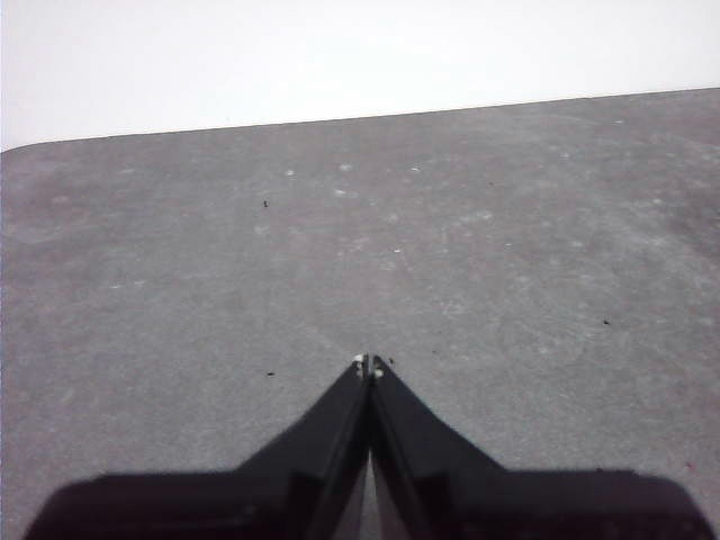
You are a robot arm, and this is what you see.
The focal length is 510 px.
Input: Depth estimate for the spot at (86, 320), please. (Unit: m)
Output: 0.357 meters
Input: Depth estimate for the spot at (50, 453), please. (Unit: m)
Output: 0.263 meters
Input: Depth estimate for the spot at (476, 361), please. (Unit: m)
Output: 0.311 meters
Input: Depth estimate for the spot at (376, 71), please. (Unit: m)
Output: 0.735 meters
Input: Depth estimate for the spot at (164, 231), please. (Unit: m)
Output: 0.470 meters
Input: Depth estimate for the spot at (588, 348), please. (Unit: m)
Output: 0.320 meters
